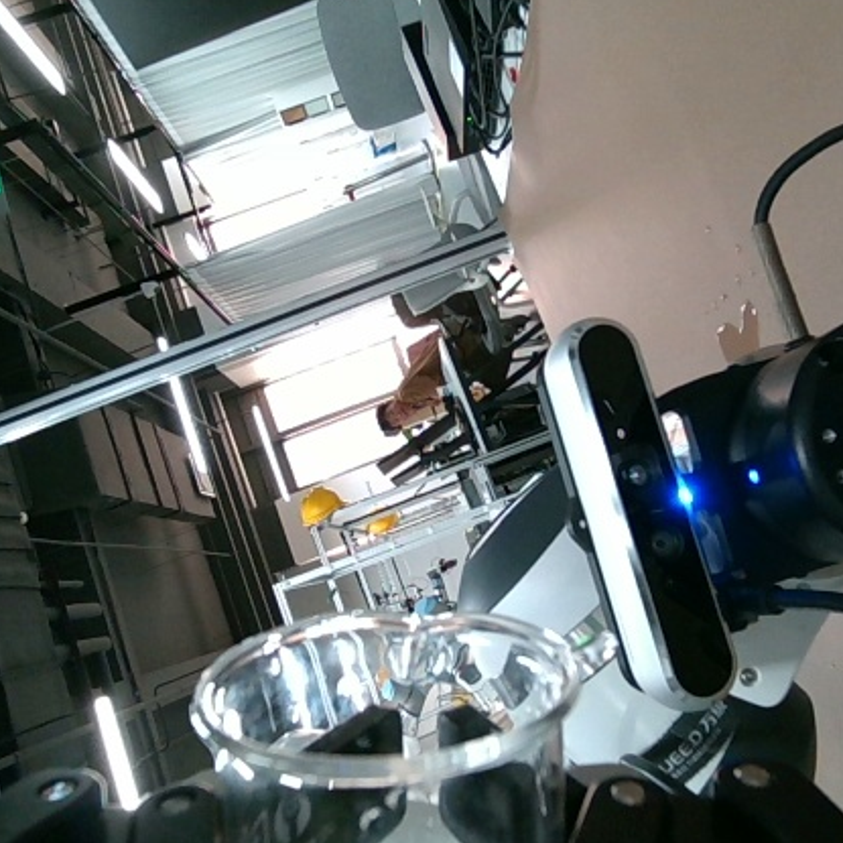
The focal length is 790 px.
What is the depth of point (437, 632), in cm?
14.8
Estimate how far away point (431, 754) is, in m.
0.105
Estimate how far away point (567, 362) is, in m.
0.213
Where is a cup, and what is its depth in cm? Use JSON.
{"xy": [417, 819], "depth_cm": 10.3}
